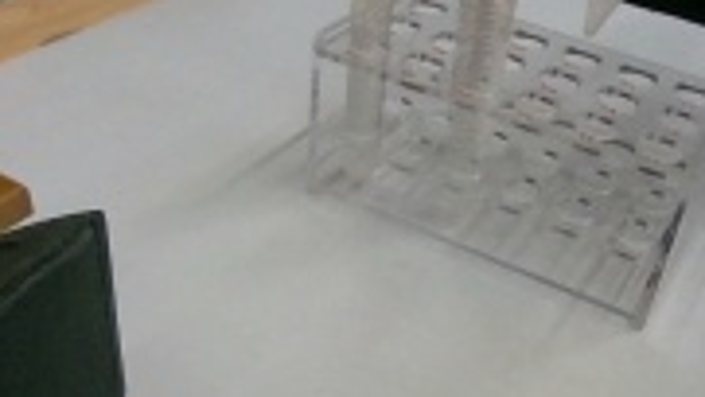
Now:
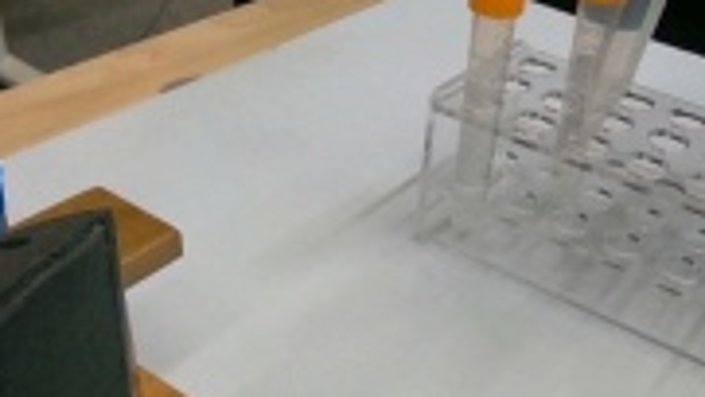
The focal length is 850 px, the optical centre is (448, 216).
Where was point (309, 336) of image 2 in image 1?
[195, 295]
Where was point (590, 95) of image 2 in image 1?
[479, 35]
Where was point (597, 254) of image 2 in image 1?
[494, 199]
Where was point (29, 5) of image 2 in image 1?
out of view
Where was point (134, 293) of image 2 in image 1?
hidden
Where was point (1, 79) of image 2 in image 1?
out of view
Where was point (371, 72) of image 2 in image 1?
[266, 20]
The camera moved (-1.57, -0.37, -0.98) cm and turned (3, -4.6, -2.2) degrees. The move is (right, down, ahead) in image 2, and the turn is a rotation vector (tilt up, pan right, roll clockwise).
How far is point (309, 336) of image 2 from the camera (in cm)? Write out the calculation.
Same point in image 1: (195, 295)
Lens distortion: small
Without the rotation = (195, 295) rotated by (-3, 4.6, 2.2) degrees = (263, 330)
Parallax in x = 263 - 309 = -46 px
Pixels from centre = 263 - 448 = -185 px
Depth = (focal length · move right - pixels from centre · move ahead) / parallax = (850 · (-1.57) - (-185) · (-0.98)) / (-46) = (-1334.5 - 181.3) / (-46) = -1515.8 / (-46) = 33.0 cm
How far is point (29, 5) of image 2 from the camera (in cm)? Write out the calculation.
Same point in image 1: out of view, so can't triangulate
Depth by eye ≈ 204.2 cm
